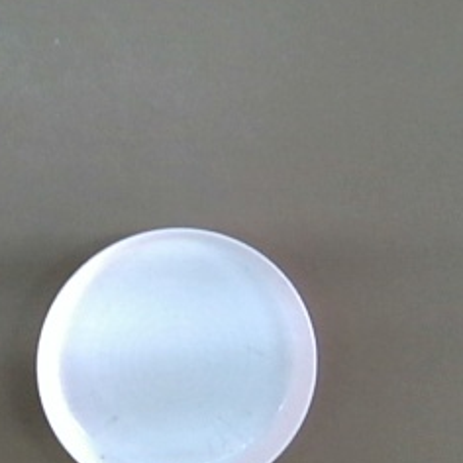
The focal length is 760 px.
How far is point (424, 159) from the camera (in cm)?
50.7
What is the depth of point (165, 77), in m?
0.494
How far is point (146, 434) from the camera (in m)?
0.524
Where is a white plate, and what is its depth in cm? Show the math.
Pixel: (179, 338)
Opposite edges: (79, 462), (273, 267)
Size in pixels = √((273 - 79)² + (462 - 267)²) = 275 px
Actual size ≈ 18.4 cm
Distance = focal length · actual size / size in pixels = 760 · 18.4 / 275 = 50.9 cm
